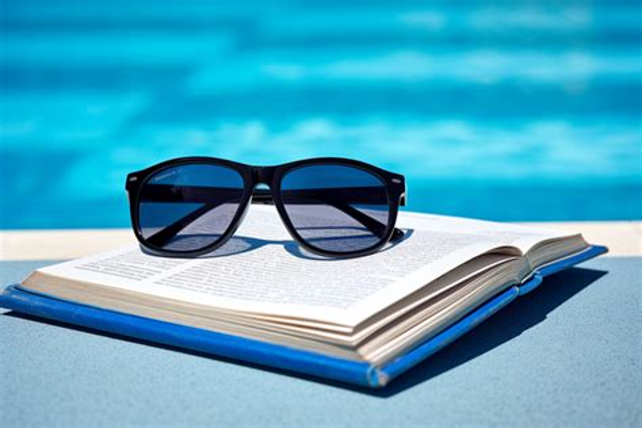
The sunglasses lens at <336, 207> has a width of 6.2 cm.
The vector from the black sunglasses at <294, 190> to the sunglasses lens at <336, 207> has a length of 2.4 cm.
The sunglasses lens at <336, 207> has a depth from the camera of 67.4 cm.
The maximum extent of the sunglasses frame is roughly 14.7 cm.
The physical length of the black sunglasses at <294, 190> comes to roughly 14.4 cm.
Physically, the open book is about 25.7 cm in length.
